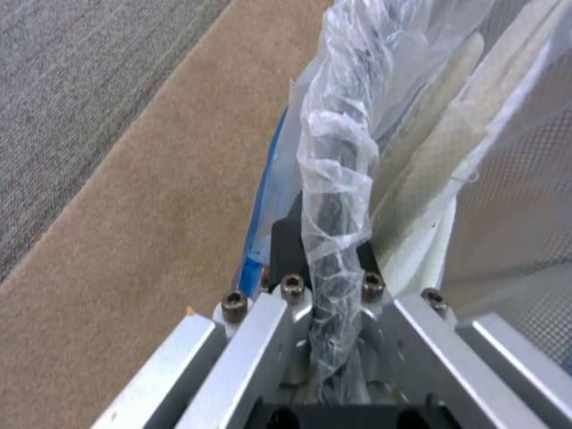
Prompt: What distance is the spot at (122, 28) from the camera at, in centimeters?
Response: Looks like 51.8 centimeters.

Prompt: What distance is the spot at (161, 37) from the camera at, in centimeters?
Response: Looks like 52.7 centimeters.

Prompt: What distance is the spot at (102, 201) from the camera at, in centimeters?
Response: Looks like 40.2 centimeters.

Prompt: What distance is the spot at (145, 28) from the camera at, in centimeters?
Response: Looks like 52.8 centimeters.

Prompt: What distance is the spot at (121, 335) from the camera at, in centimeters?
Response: Looks like 35.2 centimeters.

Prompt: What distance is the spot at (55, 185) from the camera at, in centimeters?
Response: Looks like 40.1 centimeters.

